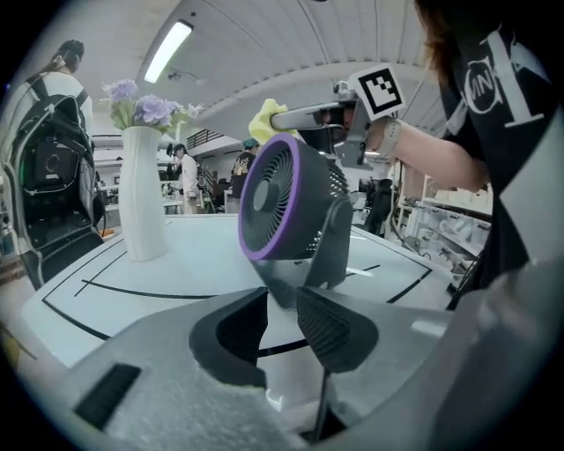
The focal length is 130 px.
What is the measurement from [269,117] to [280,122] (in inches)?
0.85

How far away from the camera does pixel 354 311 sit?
64 millimetres

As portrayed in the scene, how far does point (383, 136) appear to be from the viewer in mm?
153

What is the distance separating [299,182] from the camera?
9.4 cm

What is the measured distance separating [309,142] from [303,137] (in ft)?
0.055

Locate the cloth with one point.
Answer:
(265, 120)

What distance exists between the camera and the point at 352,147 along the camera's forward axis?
0.177 m

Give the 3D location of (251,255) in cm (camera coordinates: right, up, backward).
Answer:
(-3.3, -3.7, -14.0)

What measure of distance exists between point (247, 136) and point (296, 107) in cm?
241.6

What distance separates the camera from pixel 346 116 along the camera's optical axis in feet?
0.491

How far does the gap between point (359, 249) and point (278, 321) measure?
268 millimetres

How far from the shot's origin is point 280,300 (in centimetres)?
14.6

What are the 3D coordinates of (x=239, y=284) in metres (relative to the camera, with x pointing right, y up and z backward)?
(-0.060, -0.089, -0.173)

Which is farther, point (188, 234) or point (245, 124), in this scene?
point (245, 124)

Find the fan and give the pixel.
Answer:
(284, 195)

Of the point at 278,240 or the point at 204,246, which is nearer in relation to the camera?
the point at 278,240

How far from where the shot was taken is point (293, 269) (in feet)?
0.686

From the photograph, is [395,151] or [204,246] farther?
[204,246]

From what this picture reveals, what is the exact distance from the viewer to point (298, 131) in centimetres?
20.4

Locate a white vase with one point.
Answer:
[141, 195]
